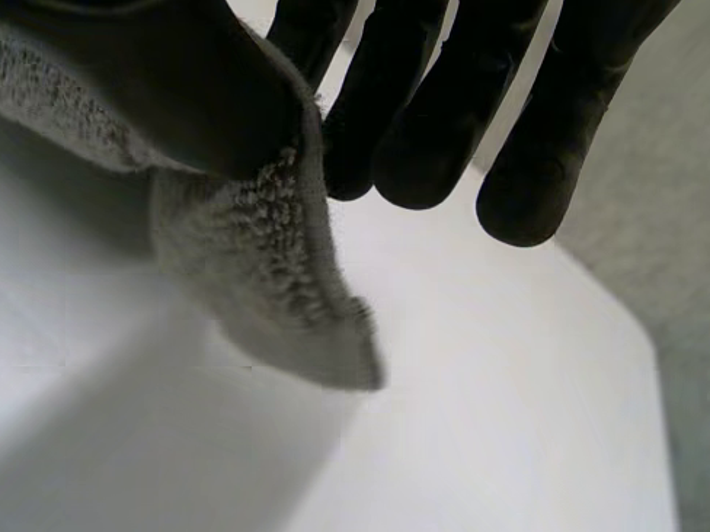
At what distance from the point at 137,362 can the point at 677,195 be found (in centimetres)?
58.3

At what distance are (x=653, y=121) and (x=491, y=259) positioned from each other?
245mm

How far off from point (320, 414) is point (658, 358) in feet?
1.820

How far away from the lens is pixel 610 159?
62.1cm

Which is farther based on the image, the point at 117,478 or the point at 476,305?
the point at 476,305

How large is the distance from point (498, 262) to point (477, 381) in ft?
0.589

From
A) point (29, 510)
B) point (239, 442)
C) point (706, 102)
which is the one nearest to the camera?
point (29, 510)

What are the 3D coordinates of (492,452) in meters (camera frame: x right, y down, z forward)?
(0.079, 0.107, 0.335)

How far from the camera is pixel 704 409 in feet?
2.250

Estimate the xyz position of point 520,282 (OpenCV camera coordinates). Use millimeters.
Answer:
(149, 15, 525)

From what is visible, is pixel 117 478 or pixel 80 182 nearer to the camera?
pixel 117 478

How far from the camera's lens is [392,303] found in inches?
14.70

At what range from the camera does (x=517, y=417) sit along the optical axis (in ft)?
1.223

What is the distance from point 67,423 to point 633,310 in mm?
635

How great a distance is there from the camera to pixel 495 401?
0.370 meters

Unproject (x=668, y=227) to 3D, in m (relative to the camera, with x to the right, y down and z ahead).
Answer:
(0.339, -0.042, 0.625)

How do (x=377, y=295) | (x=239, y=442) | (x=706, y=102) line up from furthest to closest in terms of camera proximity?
(x=706, y=102)
(x=377, y=295)
(x=239, y=442)

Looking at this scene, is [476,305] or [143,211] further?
[476,305]

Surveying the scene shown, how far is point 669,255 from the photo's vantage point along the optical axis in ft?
2.083

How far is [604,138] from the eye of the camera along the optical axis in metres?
0.615

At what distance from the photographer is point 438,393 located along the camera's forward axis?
34.0 centimetres

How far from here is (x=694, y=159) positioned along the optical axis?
1.936 feet

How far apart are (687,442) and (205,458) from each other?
68.5 cm
